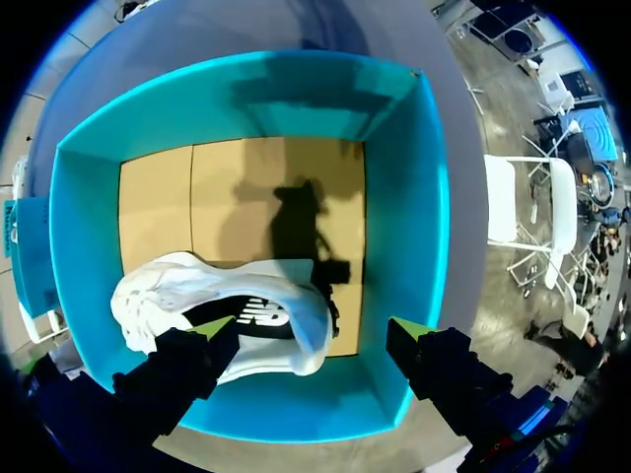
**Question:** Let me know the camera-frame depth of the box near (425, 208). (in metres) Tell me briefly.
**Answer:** That's 0.120 m.

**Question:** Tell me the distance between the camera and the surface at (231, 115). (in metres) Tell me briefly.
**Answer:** 0.159 m or so.

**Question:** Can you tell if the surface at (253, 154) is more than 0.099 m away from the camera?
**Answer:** yes

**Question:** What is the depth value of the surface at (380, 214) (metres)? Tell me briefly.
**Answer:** Close to 0.199 m.

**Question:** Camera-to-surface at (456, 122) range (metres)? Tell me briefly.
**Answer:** It's roughly 0.237 m from the lens.

